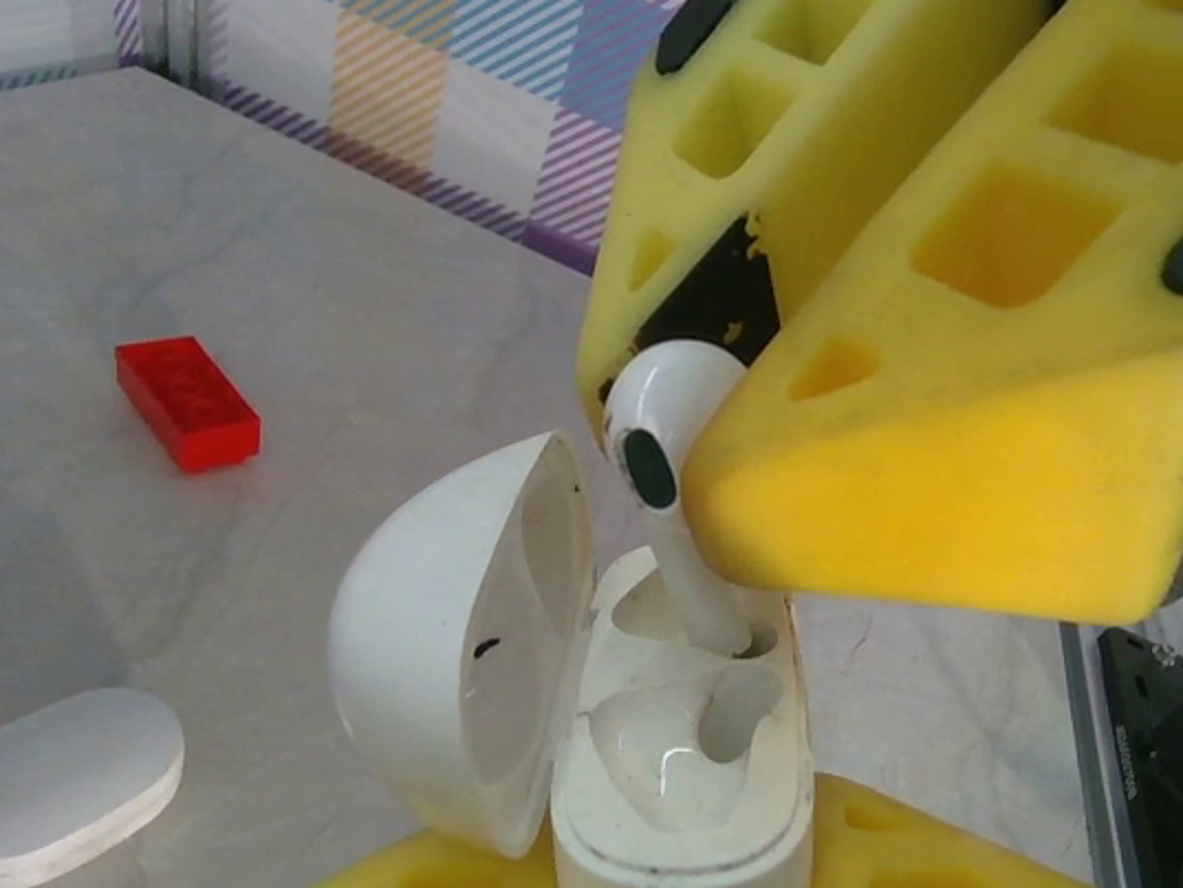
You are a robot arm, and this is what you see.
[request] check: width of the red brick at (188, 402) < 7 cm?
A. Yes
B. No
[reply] A
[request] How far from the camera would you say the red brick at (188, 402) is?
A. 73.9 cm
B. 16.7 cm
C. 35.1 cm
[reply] C
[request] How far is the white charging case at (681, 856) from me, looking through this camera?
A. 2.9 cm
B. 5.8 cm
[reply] B
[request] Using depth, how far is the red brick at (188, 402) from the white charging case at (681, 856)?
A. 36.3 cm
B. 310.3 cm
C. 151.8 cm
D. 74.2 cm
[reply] A
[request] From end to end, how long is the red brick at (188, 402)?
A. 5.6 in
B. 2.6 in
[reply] B
